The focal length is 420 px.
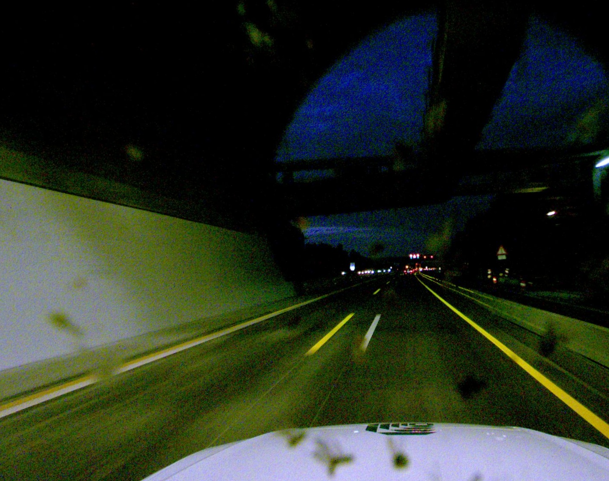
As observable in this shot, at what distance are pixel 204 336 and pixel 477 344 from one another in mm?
6231

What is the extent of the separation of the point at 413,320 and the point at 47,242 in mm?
8405

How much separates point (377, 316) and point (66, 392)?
871cm

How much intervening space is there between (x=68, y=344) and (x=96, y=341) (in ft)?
2.27

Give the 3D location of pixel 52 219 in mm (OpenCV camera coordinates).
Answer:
(-4380, -336, 8814)

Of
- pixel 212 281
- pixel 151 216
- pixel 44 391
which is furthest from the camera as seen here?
pixel 212 281

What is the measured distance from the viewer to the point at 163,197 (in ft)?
38.4

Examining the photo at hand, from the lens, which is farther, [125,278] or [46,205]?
[125,278]

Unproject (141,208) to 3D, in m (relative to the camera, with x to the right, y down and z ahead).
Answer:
(-3.67, -0.71, 11.13)

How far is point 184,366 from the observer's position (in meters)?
7.14

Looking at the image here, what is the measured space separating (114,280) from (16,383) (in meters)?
4.15

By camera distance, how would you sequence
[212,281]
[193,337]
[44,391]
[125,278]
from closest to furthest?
[44,391], [193,337], [125,278], [212,281]

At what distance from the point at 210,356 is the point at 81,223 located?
388 cm

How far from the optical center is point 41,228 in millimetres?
8623

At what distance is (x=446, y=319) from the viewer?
11.4 m

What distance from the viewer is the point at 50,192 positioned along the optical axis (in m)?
8.61

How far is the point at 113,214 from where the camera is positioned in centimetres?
1022

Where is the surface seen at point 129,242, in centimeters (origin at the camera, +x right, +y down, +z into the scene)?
(-390, 9, 1100)

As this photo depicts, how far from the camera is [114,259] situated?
1052cm

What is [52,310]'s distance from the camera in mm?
8730

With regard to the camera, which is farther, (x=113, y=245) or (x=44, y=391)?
(x=113, y=245)

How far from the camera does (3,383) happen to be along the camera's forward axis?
21.6ft

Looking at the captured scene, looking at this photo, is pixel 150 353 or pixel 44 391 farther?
pixel 150 353
